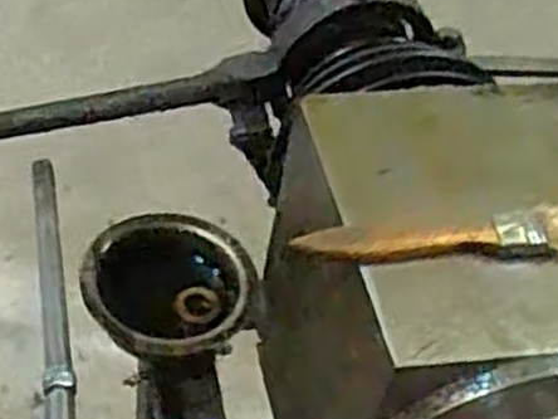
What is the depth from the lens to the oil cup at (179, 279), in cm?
74.7
